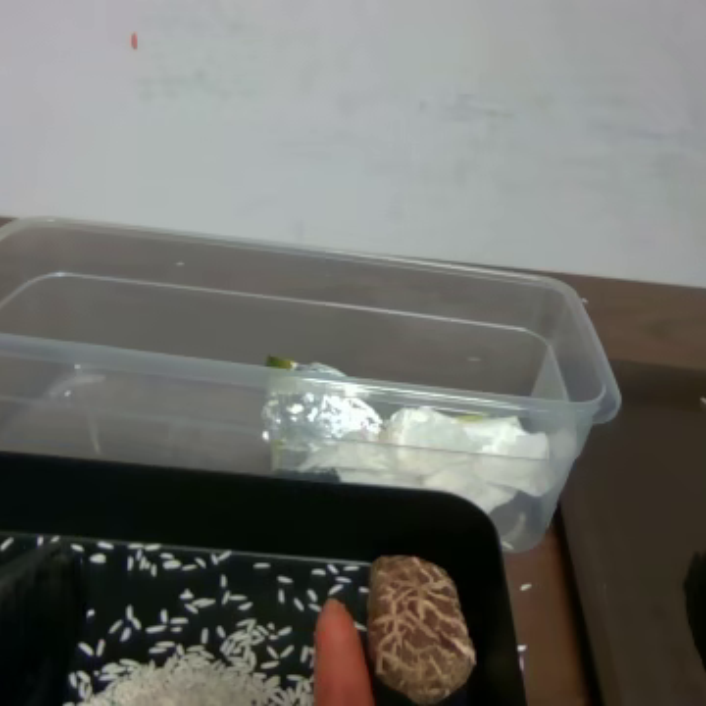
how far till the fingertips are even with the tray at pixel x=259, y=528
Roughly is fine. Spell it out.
Six inches.
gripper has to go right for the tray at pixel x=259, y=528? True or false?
False.
